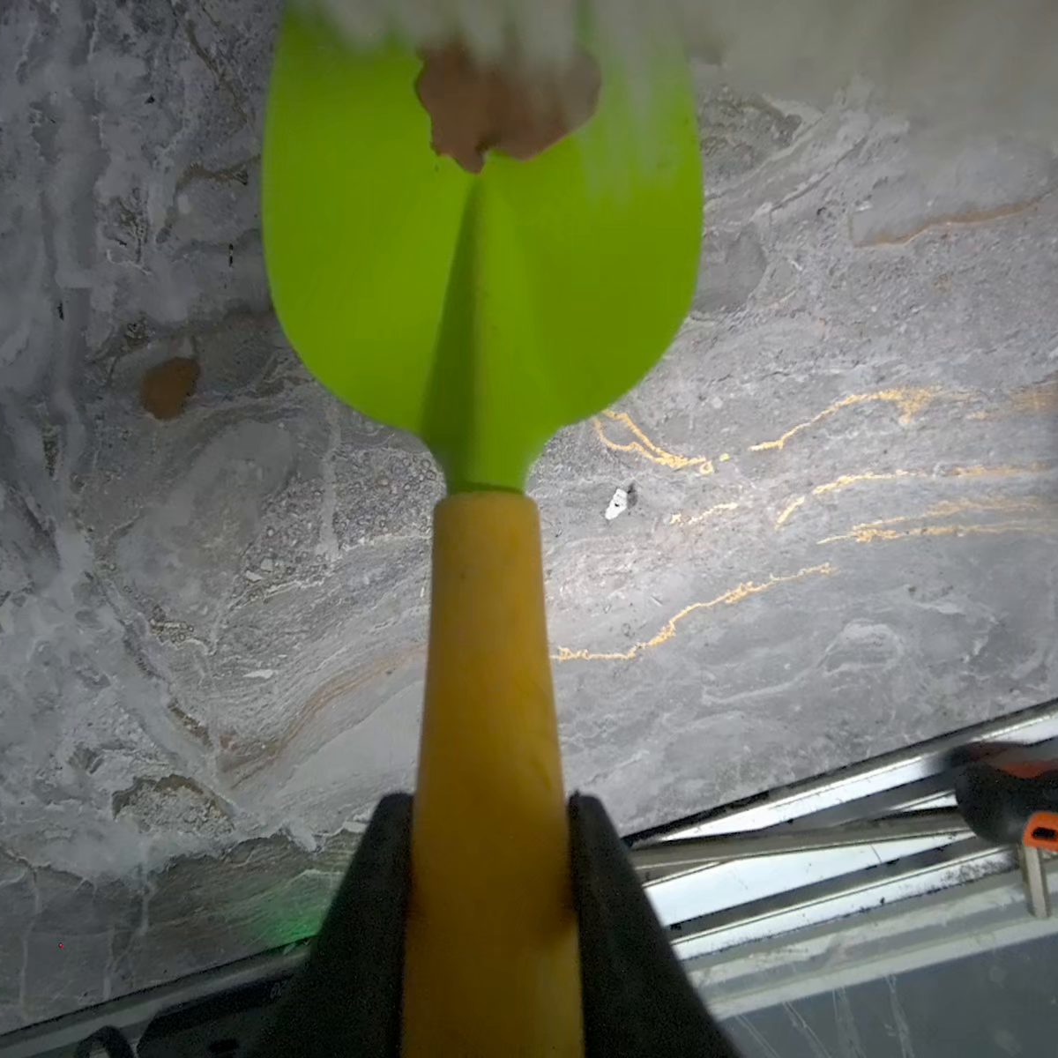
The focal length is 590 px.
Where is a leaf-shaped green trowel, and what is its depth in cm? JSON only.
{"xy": [482, 302], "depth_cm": 9.6}
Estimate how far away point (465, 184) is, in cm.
9.7
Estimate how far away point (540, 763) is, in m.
0.079
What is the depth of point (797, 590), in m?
0.204
